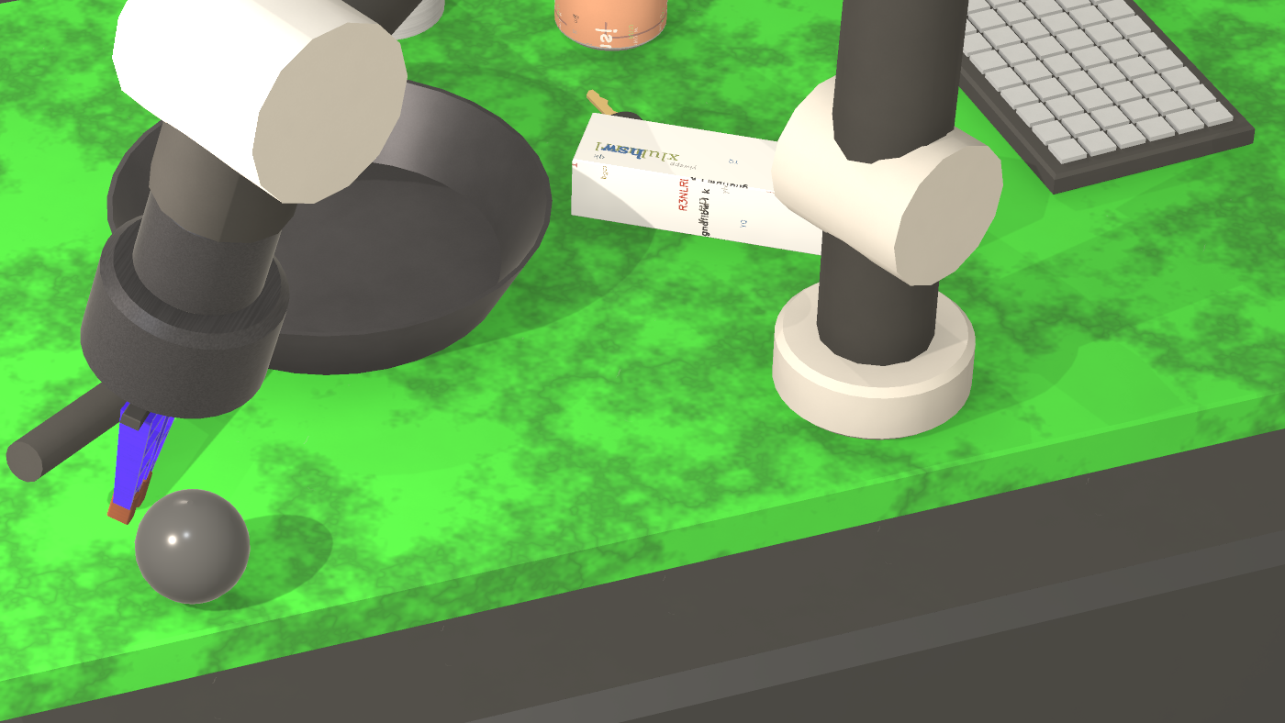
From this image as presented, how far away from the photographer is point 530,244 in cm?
237.8

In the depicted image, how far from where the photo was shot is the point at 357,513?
2259 millimetres

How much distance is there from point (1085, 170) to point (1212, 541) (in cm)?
75.5

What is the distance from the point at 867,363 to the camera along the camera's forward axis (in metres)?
2.309

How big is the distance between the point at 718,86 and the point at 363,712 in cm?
65.1

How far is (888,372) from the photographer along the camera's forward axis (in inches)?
90.76

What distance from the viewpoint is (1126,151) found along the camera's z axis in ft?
8.207

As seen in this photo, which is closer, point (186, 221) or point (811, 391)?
point (186, 221)

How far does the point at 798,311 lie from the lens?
2344 millimetres

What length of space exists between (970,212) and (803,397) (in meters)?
0.137

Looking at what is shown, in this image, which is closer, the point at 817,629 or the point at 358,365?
the point at 358,365

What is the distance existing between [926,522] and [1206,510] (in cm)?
20.5

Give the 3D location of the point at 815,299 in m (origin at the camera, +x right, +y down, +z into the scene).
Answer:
(0.092, -0.033, 2.352)

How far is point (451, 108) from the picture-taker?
2472 millimetres

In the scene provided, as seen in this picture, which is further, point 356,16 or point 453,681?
point 453,681

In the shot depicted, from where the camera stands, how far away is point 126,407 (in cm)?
187.6

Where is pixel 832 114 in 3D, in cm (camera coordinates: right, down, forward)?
(9.6, -12.6, 225.4)

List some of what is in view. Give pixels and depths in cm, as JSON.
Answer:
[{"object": "ball", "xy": [192, 546], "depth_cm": 216.4}]
